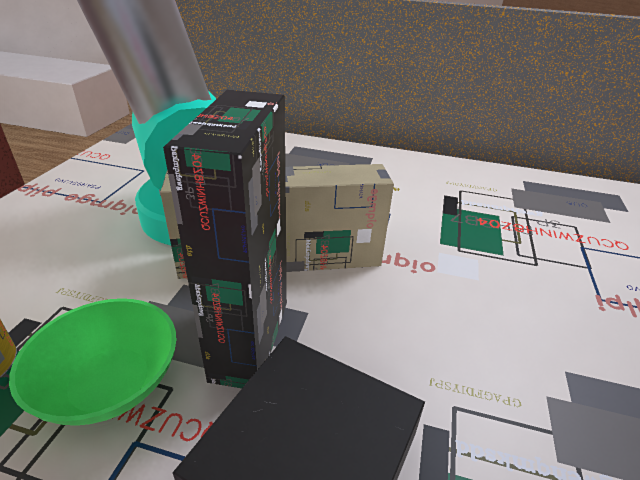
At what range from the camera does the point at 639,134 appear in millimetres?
569

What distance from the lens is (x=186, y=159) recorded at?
20.2 cm

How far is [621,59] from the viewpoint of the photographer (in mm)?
529

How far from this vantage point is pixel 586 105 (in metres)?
0.567

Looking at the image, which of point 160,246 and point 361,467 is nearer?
point 361,467

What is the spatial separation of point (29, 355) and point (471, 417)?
0.962 feet

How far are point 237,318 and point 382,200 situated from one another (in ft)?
0.562

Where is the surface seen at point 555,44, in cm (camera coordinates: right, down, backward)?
(29.1, -24.2, -53.9)

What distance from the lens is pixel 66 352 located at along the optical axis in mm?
305

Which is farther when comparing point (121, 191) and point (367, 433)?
point (121, 191)

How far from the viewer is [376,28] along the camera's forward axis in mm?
583

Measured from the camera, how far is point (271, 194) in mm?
264

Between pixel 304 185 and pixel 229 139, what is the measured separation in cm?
14.9

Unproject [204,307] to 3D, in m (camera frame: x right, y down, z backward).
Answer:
(-0.069, 0.040, -0.259)

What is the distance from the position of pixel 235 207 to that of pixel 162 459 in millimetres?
163

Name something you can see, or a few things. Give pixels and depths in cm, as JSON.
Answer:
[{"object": "bowl", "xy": [93, 362], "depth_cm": 31.0}]

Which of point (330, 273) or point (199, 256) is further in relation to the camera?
point (330, 273)

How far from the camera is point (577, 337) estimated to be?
1.154 ft
